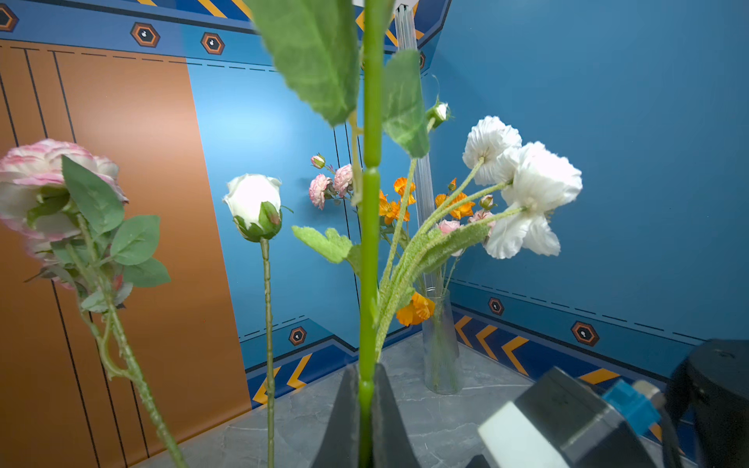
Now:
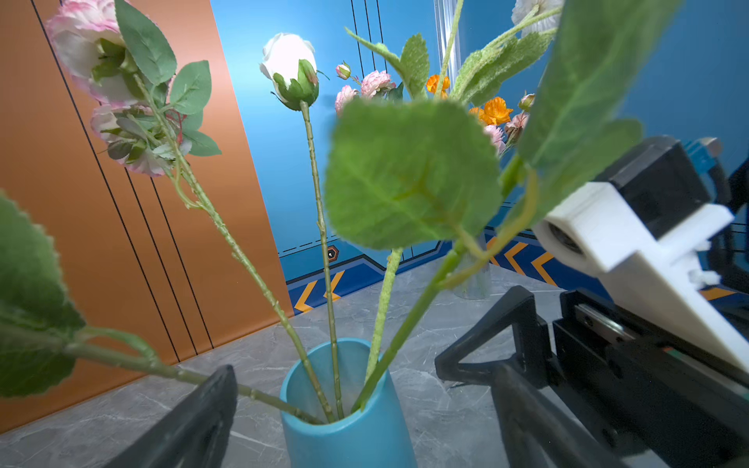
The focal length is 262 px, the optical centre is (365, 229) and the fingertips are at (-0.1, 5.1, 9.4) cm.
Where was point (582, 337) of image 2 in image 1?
out of view
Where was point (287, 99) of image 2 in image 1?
[248, 235]
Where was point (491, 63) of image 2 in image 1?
[438, 245]
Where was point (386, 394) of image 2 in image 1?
out of view
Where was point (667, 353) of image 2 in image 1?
out of view
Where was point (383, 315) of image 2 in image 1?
out of view
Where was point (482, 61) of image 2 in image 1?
[430, 244]
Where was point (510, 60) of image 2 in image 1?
[456, 243]
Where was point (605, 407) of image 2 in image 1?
out of view
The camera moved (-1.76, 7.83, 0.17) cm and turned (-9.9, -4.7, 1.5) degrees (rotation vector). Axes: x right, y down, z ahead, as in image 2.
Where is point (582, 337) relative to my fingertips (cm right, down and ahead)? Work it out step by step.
Match in image 1: out of view, so can't triangulate
Estimated depth ≈ 15.5 cm
Right of the camera ≈ 12.9 cm
Down from the camera ≈ 6.0 cm
Offset = (right, down, depth) - fingertips = (12.9, 6.0, 15.5) - (-0.1, 5.1, 9.4) = (13.0, 0.9, 6.1) cm
Between the fingers? no
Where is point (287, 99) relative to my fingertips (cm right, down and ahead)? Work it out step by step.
Match in image 1: (248, 235)
Lens distortion: small, but non-square pixels can throw off triangulation
Estimated depth ≈ 23.7 cm
Right of the camera ≈ -7.0 cm
Down from the camera ≈ -11.0 cm
Offset = (right, down, depth) - fingertips = (-7.0, -11.0, 23.7) - (-0.1, 5.1, 9.4) = (-6.9, -16.1, 14.3) cm
Between the fingers? no
